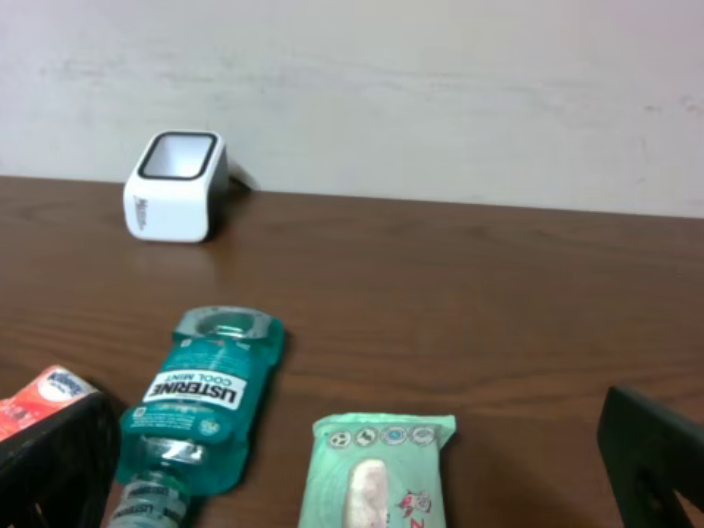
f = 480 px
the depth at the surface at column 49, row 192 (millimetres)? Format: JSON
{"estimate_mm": 604}

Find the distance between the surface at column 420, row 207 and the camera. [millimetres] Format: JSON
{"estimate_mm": 586}

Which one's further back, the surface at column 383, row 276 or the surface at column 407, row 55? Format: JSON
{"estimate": "surface at column 407, row 55"}

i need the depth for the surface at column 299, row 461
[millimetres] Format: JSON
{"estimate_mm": 277}

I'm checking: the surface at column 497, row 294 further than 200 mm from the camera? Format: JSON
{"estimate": true}

